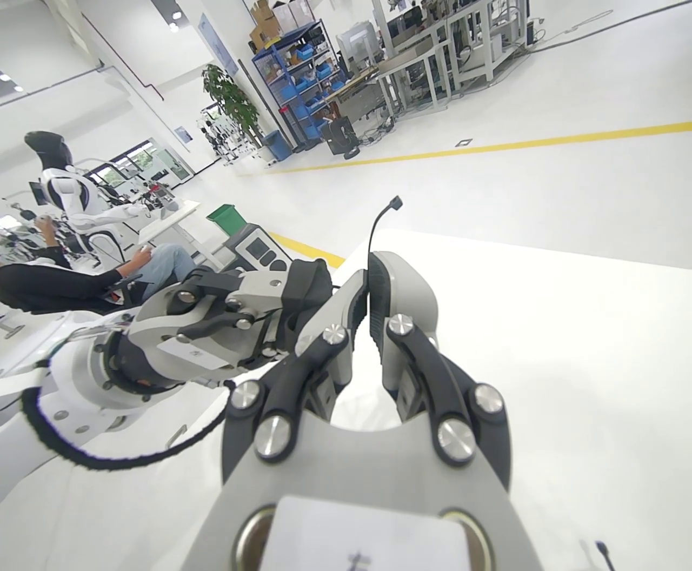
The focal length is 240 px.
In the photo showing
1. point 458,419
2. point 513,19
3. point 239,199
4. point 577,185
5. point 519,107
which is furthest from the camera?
point 239,199

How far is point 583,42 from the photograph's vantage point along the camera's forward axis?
2641mm

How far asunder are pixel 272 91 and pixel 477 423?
5.80 metres

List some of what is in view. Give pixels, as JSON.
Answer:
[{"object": "thin black zip tie", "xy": [395, 204]}]

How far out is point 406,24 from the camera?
3.46 metres

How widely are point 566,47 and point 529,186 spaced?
107.64 inches

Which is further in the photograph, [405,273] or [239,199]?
[239,199]

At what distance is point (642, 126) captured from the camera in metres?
1.40

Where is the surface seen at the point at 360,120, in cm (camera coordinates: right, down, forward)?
(-9.9, -256.5, 421.1)

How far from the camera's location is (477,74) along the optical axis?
295.5cm

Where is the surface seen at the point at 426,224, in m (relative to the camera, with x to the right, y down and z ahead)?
(0.417, -0.292, 1.666)

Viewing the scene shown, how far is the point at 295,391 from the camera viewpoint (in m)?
0.07

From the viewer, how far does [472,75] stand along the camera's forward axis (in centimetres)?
298.5

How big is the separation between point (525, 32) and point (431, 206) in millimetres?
3350

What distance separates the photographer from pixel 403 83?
12.002 ft

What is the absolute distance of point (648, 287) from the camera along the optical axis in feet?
0.87

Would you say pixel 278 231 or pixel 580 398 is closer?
pixel 580 398

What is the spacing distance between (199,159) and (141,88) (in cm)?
150.8
